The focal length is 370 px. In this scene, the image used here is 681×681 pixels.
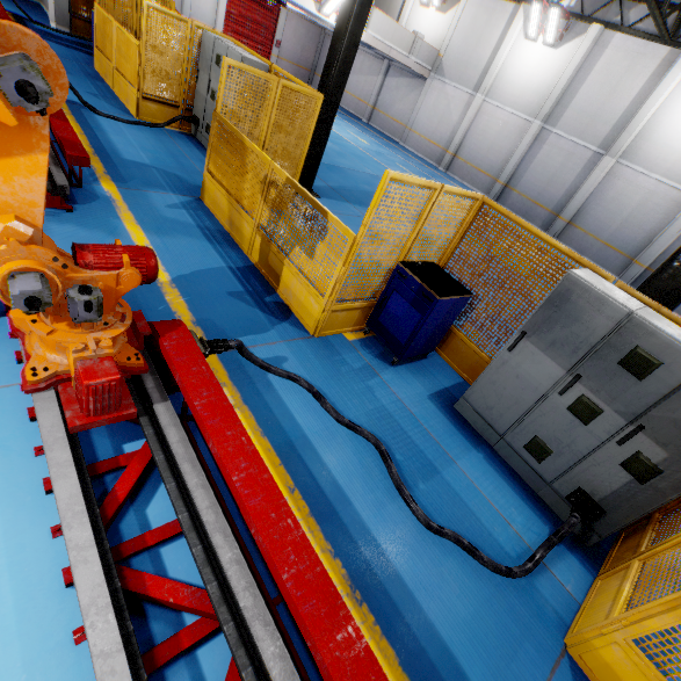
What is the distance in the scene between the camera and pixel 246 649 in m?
2.08

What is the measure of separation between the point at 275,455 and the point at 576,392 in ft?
10.3

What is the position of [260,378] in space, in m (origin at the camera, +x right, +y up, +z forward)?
(-0.88, -0.43, 4.09)

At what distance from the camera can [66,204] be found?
512 centimetres

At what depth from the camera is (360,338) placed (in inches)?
215

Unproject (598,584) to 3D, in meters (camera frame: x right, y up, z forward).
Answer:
(2.54, -2.41, 3.60)

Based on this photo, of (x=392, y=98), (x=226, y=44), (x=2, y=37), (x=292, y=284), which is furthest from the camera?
(x=392, y=98)

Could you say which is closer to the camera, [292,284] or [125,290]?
[125,290]

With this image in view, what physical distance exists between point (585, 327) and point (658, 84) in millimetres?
18726

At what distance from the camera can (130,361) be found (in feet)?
9.93

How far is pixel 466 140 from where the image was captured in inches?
856

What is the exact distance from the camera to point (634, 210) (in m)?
16.5

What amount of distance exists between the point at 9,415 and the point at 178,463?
1.40 m

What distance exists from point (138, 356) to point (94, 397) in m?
0.62

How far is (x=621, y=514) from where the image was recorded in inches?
146

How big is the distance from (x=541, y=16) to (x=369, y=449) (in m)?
23.1

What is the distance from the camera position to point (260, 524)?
229 cm

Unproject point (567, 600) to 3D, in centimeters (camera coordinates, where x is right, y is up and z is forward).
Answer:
(212, -243, 340)

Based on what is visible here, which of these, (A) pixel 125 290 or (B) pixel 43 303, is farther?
(A) pixel 125 290

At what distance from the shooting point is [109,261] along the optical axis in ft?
9.06

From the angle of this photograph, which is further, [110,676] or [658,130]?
[658,130]

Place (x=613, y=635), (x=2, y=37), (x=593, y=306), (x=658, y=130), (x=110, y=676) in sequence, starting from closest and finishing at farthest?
(x=110, y=676) < (x=2, y=37) < (x=613, y=635) < (x=593, y=306) < (x=658, y=130)

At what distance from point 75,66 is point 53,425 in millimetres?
12492
